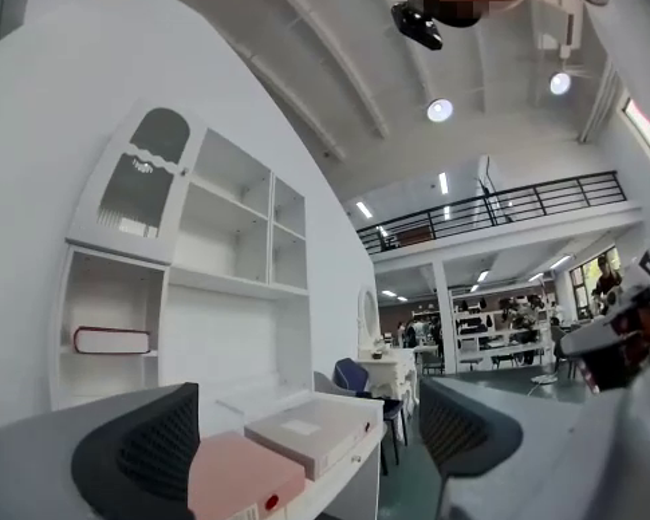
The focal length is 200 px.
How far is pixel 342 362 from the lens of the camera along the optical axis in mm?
1604

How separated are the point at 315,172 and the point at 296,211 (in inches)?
40.69

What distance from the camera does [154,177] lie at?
50.3 centimetres

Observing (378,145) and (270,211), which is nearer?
(270,211)

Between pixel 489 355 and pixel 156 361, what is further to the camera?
pixel 489 355

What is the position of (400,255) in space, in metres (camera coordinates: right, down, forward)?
(1.716, -0.129, 4.527)

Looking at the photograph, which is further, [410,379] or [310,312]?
[410,379]

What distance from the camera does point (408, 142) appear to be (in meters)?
5.062

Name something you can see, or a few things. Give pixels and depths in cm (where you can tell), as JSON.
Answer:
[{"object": "pink box", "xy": [236, 473]}, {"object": "paler box", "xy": [318, 430], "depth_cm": 39.4}]

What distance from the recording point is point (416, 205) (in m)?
6.159

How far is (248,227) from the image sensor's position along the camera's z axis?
3.158 ft

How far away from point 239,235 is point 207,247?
19.3 centimetres

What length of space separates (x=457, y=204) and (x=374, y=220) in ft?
9.381

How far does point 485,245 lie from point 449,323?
68.74 inches

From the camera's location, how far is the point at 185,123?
62.3cm

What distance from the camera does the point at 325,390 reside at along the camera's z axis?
4.056 feet

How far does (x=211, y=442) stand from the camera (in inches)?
11.55

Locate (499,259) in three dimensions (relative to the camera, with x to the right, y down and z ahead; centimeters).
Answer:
(406.3, -12.5, 396.3)
